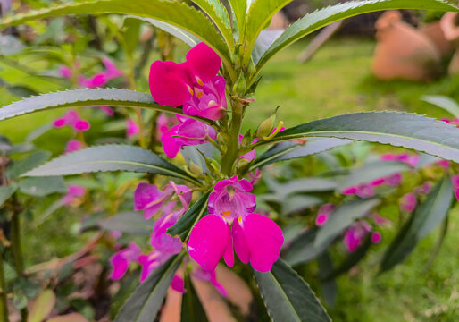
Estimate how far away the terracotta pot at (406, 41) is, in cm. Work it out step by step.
Edge pixels: (398, 10), (398, 78)
Actual size ≈ 17.2 cm
Size in the image = 78 − 10 = 68 px
Focal length ≈ 330 px
Distance from the camera = focal length × actual size ÷ size in the image = 330 × 17.2 ÷ 68 = 83.5 cm
